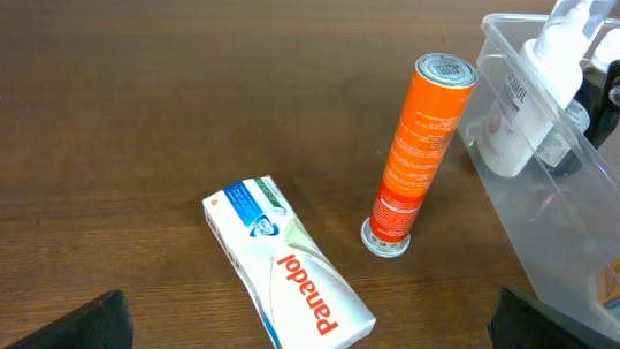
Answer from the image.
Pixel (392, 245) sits 251 millimetres from the camera.
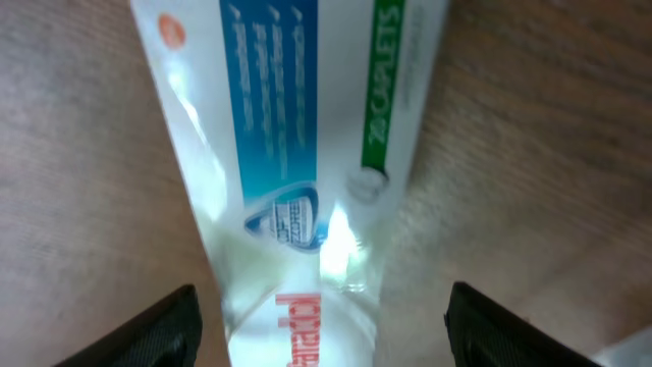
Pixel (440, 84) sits 87 millimetres from the camera.
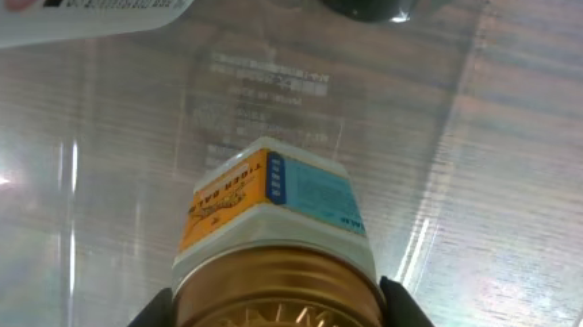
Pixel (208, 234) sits 88 millimetres from the camera.
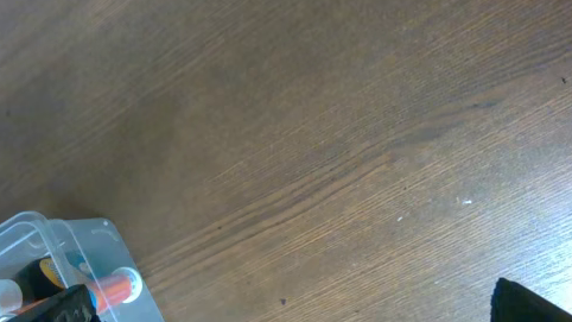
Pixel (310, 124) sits 354 millimetres from the camera.
